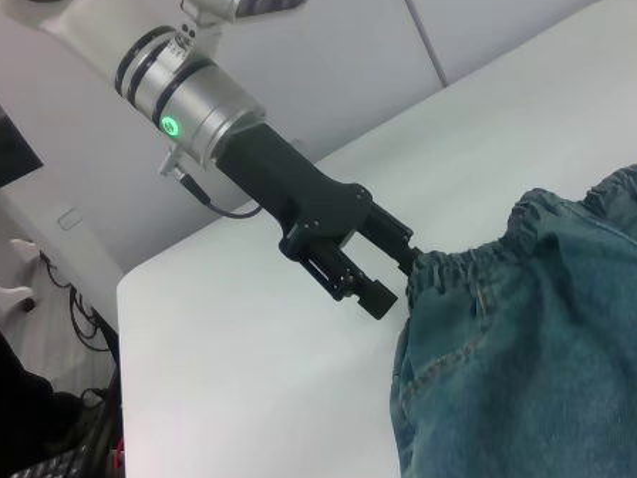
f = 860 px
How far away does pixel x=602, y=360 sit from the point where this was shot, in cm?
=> 42.5 centimetres or so.
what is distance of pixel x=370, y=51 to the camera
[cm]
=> About 84.7 centimetres from the camera.
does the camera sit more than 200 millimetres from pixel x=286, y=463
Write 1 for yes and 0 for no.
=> 1
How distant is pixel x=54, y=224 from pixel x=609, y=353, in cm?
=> It's about 139.9 centimetres.
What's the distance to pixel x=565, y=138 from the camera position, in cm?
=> Approximately 66.6 centimetres.
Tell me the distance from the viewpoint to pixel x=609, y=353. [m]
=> 0.426 metres or so.
